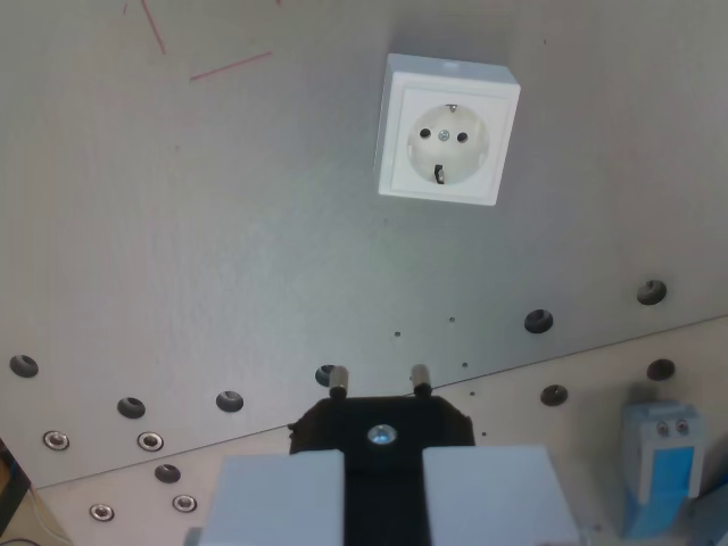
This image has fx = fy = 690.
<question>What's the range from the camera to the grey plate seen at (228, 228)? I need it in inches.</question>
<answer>16.1 inches.</answer>
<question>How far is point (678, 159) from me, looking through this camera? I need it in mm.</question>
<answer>392 millimeters.</answer>
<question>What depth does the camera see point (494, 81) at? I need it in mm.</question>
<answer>324 millimeters.</answer>
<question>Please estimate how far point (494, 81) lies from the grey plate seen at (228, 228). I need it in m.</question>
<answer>0.177 meters.</answer>
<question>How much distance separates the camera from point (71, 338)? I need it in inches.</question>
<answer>17.5 inches.</answer>
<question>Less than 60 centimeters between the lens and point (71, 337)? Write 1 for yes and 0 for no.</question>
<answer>1</answer>
